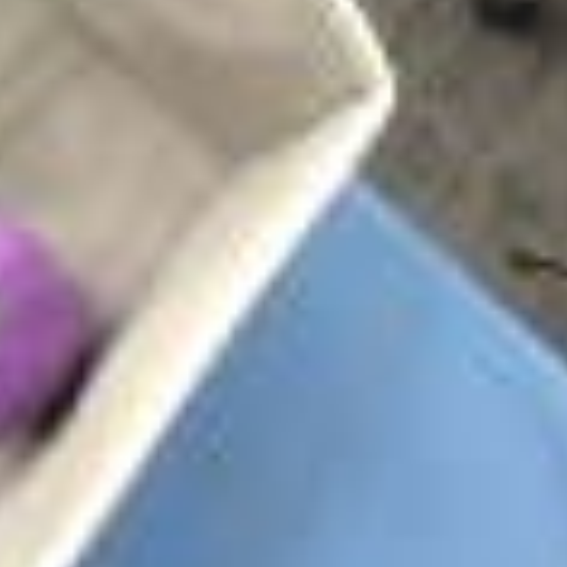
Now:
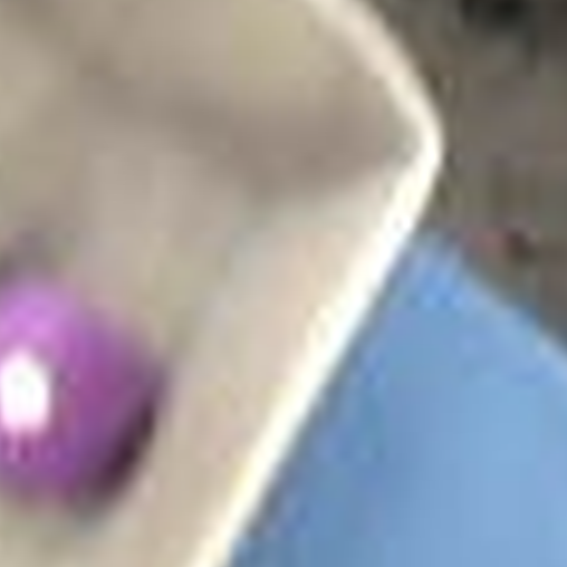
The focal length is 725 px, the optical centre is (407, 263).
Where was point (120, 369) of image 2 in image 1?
[58, 304]
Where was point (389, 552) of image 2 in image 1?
[342, 532]
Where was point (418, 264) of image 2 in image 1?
[391, 237]
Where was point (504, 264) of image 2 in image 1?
[504, 273]
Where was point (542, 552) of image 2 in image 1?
[507, 546]
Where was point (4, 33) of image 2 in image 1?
out of view
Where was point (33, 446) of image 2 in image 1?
out of view
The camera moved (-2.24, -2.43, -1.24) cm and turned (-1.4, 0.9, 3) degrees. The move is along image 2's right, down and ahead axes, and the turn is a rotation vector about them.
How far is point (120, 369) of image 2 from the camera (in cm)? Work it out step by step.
Match in image 1: (58, 304)
Lens distortion: too large to triangulate
Depth ≈ 27.0 cm
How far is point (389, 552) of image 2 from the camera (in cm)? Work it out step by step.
Match in image 1: (342, 532)
Lens distortion: too large to triangulate
Depth ≈ 37.2 cm
